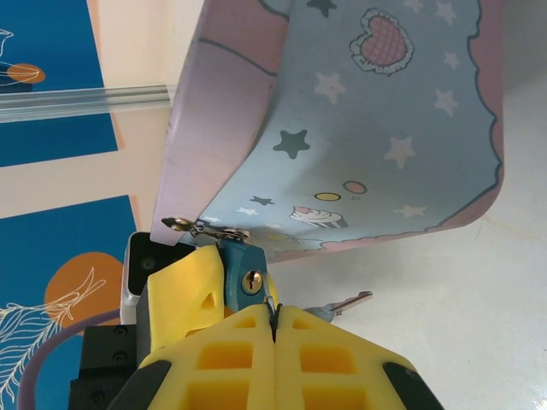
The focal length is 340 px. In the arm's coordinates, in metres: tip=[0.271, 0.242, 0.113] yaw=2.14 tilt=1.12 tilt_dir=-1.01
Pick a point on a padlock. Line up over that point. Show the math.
Padlock: at (246, 280)
Where the gripper would land: (510, 239)
Gap right in the picture ≈ -0.025 m
Gap up in the picture ≈ -0.003 m
Picture right, in the arm's axes = (cos(yaw), sin(yaw)) = (cos(2.14), sin(2.14)) = (-0.539, 0.842)
Picture up, in the arm's axes = (-sin(yaw), cos(yaw)) = (-0.842, -0.539)
Move = gap right × picture right + gap up × picture up = -0.025 × (-0.539, 0.842) + (-0.003) × (-0.842, -0.539) = (0.016, -0.019) m
New position = tip + move = (0.271, 0.242) + (0.016, -0.019) = (0.287, 0.223) m
Length of the move = √(0.016² + (-0.019)²) = 0.025 m
Lined up before moving (within 0.02 m)? 0.025 ≥ 0.02, so no
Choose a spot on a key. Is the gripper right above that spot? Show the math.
Key: at (346, 303)
Where the gripper would land: (510, 239)
Gap right in the picture ≈ -0.087 m
Gap up in the picture ≈ -0.105 m
Picture right, in the arm's axes = (cos(yaw), sin(yaw)) = (cos(2.14), sin(2.14)) = (-0.539, 0.842)
Picture up, in the arm's axes = (-sin(yaw), cos(yaw)) = (-0.842, -0.539)
Move = gap right × picture right + gap up × picture up = -0.087 × (-0.539, 0.842) + (-0.105) × (-0.842, -0.539) = (0.135, -0.017) m
New position = tip + move = (0.271, 0.242) + (0.135, -0.017) = (0.406, 0.225) m
Length of the move = √(0.135² + (-0.017)²) = 0.136 m
Lined up (within 0.02 m)? 0.136 ≥ 0.02, so no
